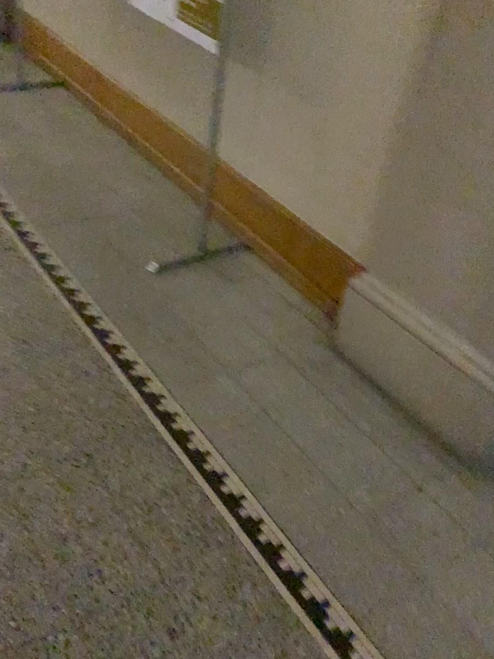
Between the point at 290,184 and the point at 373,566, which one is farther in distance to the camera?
the point at 290,184

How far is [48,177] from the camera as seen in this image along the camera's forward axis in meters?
2.89

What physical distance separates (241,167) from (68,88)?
154 cm

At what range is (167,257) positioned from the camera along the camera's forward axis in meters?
2.52

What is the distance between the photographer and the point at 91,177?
116 inches

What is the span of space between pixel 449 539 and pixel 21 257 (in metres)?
1.62

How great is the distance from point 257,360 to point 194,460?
453 mm

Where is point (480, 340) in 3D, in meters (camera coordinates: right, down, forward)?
(0.60, 0.03, 1.81)

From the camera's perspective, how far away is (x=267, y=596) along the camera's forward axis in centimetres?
151

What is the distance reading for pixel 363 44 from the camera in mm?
1992

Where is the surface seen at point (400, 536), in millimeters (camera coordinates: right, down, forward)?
(365, 493, 1681)

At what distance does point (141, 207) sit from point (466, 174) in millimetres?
1456

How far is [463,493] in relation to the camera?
5.97 feet

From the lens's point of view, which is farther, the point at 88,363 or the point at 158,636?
the point at 88,363

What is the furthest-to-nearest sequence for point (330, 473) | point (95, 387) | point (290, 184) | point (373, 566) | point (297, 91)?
point (290, 184)
point (297, 91)
point (95, 387)
point (330, 473)
point (373, 566)

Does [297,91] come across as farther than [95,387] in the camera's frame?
Yes

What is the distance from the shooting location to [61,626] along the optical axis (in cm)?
139

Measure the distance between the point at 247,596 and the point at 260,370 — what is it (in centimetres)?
75

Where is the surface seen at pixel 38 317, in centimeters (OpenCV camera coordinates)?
(-64, -4, 215)

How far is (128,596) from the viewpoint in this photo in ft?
4.80

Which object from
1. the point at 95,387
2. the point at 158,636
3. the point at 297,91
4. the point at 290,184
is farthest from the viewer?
the point at 290,184

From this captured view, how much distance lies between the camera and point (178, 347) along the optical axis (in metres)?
2.13

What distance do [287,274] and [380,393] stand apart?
2.06 feet
